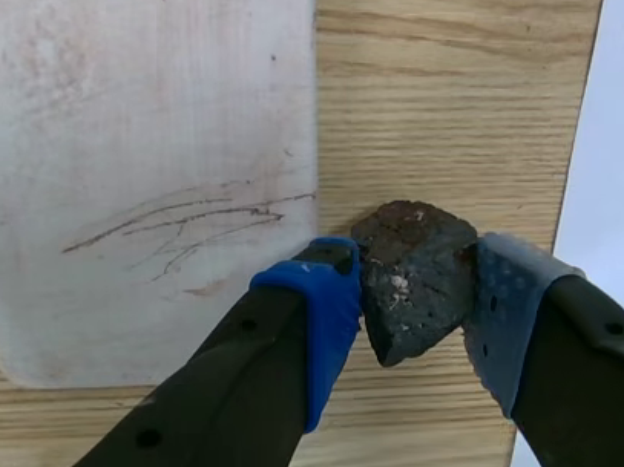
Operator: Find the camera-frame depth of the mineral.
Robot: Maybe 12.3 centimeters.
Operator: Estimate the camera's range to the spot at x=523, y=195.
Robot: It's about 11.8 centimeters away.
